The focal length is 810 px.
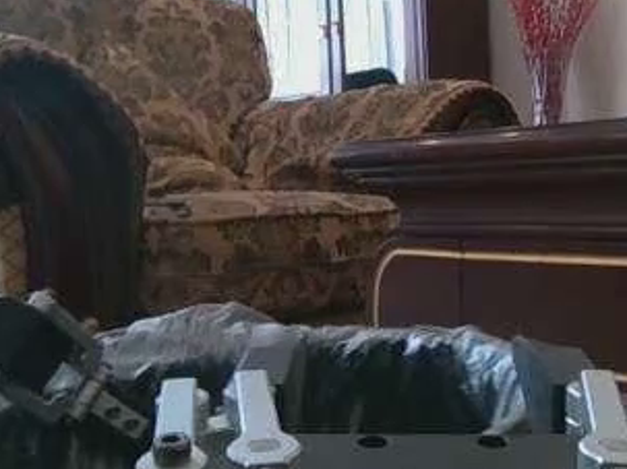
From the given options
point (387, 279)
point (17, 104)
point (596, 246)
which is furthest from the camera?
point (17, 104)

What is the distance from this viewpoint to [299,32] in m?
3.40

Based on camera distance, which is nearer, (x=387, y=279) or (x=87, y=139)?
(x=387, y=279)

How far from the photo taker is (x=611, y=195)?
610mm

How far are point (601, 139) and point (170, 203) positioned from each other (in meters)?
0.73

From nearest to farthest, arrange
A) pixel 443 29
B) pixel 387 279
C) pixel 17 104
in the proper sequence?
pixel 387 279 → pixel 17 104 → pixel 443 29

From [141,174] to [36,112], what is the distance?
0.17 m

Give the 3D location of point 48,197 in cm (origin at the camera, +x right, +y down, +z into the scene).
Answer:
(-32.1, -4.7, 101.2)

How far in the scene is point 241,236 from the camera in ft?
3.81

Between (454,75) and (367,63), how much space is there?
0.38 meters

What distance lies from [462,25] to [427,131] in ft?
5.43

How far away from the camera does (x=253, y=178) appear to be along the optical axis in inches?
71.65

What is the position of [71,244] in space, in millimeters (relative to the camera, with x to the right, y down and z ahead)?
(-300, 11, 1037)

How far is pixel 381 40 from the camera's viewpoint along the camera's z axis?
3101mm

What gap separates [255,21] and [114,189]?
3.674 feet

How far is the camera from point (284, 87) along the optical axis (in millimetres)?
3469

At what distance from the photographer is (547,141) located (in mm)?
622

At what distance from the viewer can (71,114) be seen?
3.293ft

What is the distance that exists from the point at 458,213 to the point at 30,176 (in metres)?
0.55

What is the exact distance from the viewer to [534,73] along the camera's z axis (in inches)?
110.85

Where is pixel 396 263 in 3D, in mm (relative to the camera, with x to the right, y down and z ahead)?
(82, 28, 794)

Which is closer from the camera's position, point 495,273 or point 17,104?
point 495,273
